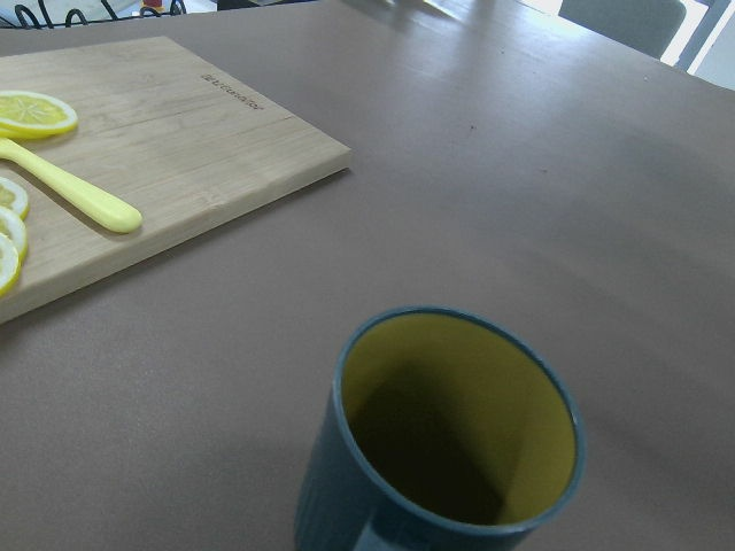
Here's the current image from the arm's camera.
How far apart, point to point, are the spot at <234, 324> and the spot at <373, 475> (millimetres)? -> 167
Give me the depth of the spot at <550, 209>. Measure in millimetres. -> 481
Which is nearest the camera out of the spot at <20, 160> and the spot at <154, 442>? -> spot at <154, 442>
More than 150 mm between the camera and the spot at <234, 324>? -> yes
